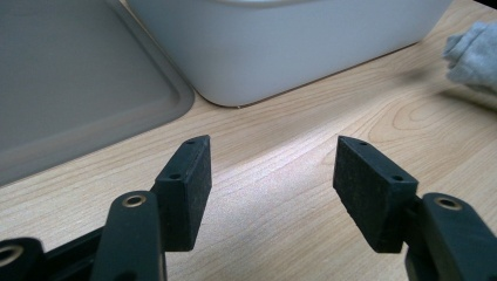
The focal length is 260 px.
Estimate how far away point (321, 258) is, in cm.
12.5
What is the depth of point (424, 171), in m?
0.170
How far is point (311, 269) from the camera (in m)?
0.121
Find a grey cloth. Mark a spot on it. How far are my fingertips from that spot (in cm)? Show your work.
Where the fingertips would meet: pixel (270, 157), depth ≈ 11.4 cm
Grey cloth: pixel (470, 52), depth ≈ 19.8 cm
Ahead = object depth - fingertip depth = 19.8 - 11.4 = 8.4 cm
Right of the fingertips ≈ 16.4 cm
Down from the fingertips ≈ -7.7 cm
Total distance = √(ahead² + right² + down²) = √(8.4² + 16.4² + (-7.7)²) = 20.0 cm
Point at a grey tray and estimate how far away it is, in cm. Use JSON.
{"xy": [94, 88], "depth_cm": 18.1}
